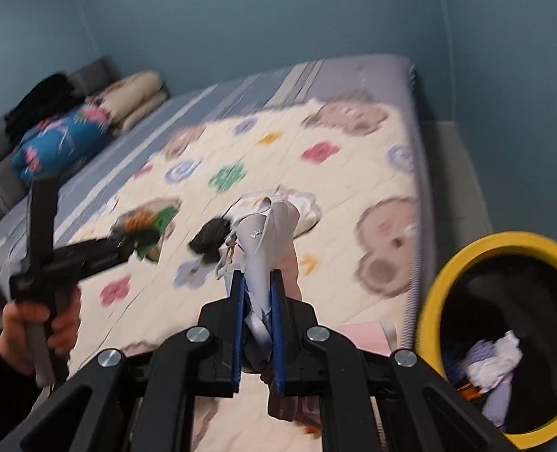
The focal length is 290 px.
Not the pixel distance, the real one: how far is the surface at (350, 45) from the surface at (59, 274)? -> 68.9 in.
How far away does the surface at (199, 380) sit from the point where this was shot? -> 2.6 in.
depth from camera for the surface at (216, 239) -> 18.3 in.
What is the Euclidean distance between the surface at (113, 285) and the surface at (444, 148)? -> 62.5 in.
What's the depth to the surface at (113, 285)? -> 19.4 in.
